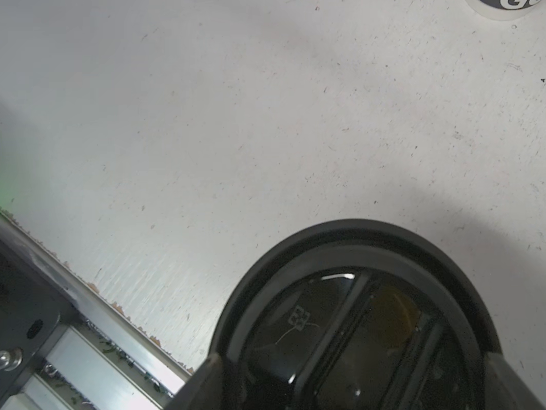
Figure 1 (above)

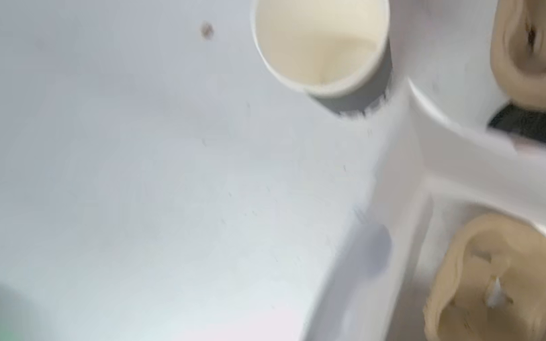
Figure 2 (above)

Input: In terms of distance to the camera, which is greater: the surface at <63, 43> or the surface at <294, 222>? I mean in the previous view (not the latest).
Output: The more distant is the surface at <63, 43>.
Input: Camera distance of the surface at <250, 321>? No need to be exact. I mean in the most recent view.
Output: Approximately 0.40 m.
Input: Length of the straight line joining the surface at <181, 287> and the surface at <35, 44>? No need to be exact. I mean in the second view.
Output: Close to 0.27 m.
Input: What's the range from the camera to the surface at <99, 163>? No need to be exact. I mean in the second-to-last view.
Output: It's roughly 0.27 m from the lens.
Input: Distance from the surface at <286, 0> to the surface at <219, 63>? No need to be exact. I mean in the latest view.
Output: approx 0.14 m
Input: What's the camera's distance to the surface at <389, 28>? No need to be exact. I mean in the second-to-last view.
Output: Roughly 0.23 m from the viewpoint.
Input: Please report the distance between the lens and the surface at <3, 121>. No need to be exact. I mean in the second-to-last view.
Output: The camera is 0.30 m from the surface at <3, 121>.
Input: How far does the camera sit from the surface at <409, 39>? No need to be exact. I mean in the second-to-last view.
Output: That's 0.23 m.
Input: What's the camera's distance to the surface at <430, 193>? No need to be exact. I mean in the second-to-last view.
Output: Somewhere near 0.20 m.
